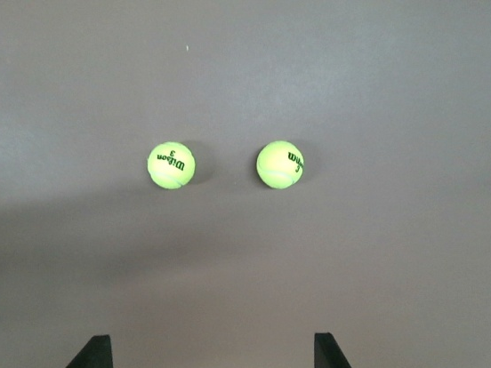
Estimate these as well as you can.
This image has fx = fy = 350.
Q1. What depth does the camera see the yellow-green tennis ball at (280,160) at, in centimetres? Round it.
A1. 48 cm

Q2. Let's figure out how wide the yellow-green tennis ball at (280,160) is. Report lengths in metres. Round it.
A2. 0.06 m

